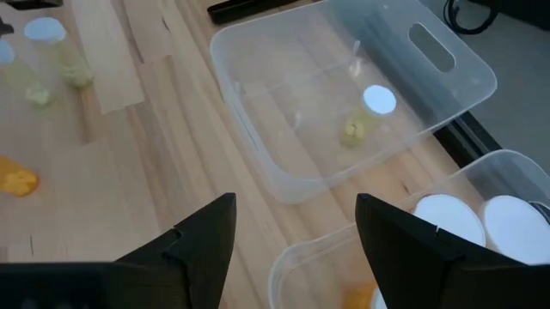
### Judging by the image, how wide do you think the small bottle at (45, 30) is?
1.0 inches

